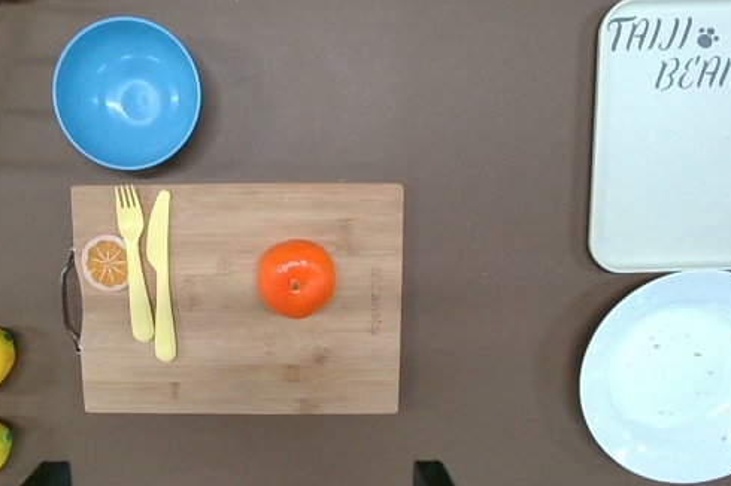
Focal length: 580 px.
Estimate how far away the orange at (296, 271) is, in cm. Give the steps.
Actual span ≈ 7.3 cm
Edges: (296, 239), (296, 318)
Span in pixels = 318 - 239 = 79 px
Depth = focal length * actual span / span in pixels = 580 * 7.3 / 79 = 53.6 cm
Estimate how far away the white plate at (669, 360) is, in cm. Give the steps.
Actual span ≈ 21.7 cm
Edges: (666, 276), (666, 480)
Span in pixels = 480 - 276 = 204 px
Depth = focal length * actual span / span in pixels = 580 * 21.7 / 204 = 61.7 cm
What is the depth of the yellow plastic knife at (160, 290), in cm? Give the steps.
Actual span ≈ 16.8 cm
Edges: (156, 196), (164, 361)
Span in pixels = sqrt((164 - 156)^2 + (361 - 196)^2) = 165 px
Depth = focal length * actual span / span in pixels = 580 * 16.8 / 165 = 59.1 cm
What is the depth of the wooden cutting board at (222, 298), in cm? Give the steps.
Actual span ≈ 32.2 cm
Edges: (82, 298), (400, 298)
Span in pixels = 400 - 82 = 318 px
Depth = focal length * actual span / span in pixels = 580 * 32.2 / 318 = 58.7 cm
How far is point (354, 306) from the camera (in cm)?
58.3
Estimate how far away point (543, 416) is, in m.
0.61
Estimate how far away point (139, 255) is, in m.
0.58
